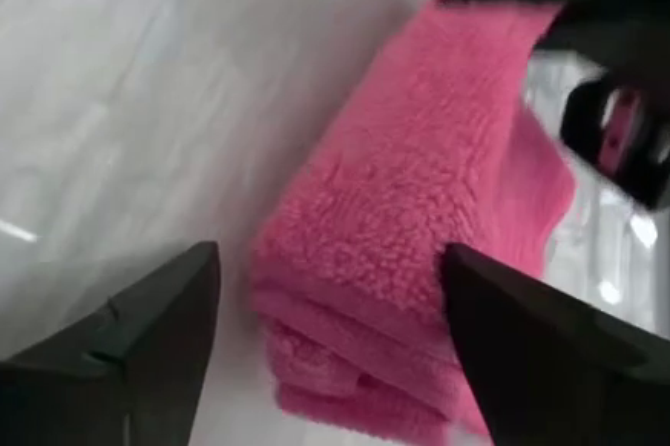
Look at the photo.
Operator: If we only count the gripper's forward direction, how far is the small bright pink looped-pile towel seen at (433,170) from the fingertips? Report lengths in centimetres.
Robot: 1.1 cm.
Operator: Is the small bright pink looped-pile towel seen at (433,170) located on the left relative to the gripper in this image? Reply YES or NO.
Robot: NO.
